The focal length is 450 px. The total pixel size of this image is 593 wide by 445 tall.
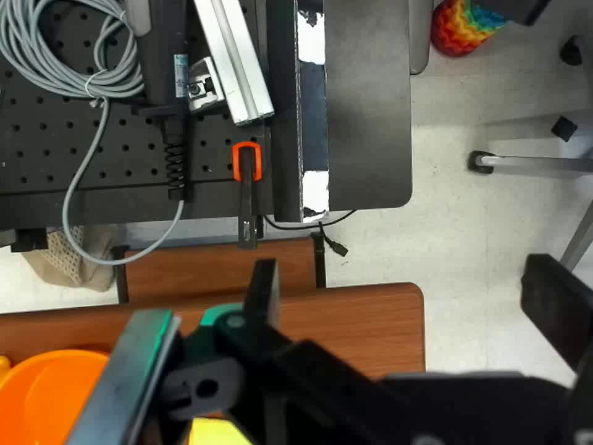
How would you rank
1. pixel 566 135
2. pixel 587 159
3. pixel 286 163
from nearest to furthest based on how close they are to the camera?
pixel 286 163, pixel 587 159, pixel 566 135

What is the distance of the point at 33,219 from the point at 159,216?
0.12m

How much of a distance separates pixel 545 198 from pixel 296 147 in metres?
1.01

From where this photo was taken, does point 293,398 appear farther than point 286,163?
No

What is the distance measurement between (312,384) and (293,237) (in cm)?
105.8

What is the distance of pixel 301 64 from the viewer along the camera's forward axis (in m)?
0.45

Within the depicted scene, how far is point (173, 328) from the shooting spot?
11.0cm

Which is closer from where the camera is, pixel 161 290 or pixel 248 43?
pixel 248 43

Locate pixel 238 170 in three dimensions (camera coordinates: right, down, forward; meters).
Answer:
(-0.057, -0.052, 0.454)

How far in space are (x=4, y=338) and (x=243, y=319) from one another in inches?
17.07

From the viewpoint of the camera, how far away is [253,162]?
451 mm

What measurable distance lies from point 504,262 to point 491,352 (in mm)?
263

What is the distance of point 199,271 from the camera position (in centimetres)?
110.6

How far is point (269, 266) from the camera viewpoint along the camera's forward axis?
0.478ft

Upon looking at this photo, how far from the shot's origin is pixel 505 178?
1.19 meters

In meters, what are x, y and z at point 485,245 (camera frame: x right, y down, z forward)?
(0.520, 0.062, 1.213)

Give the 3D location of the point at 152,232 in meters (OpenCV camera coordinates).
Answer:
(-0.359, 0.024, 1.167)

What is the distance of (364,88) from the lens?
46.4 cm

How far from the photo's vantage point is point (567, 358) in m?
0.13

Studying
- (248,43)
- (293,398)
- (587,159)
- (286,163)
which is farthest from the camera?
(587,159)

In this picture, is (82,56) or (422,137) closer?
(82,56)

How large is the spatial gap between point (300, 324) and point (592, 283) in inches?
44.31

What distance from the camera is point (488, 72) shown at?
1.16m
